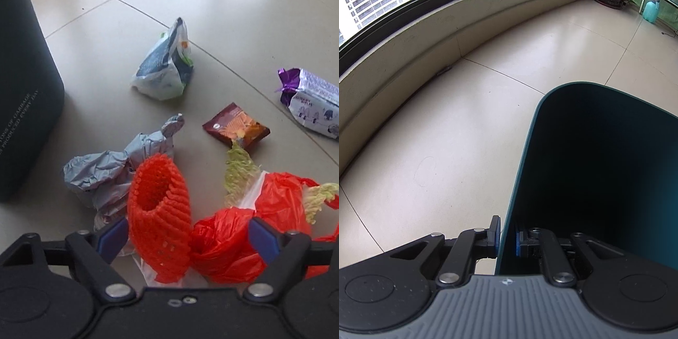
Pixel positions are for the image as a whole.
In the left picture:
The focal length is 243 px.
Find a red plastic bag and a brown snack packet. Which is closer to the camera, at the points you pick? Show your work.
Red plastic bag: pixel (282, 202), depth: about 19.3 cm
Brown snack packet: pixel (236, 127), depth: about 27.0 cm
Depths: 19.3 < 27.0
Answer: red plastic bag
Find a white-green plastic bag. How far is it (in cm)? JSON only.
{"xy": [167, 64], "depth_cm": 23.8}
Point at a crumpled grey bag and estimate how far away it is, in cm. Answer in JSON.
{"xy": [112, 170], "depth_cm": 20.8}
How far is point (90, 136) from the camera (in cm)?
26.9
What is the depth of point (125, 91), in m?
0.291
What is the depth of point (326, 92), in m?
0.271
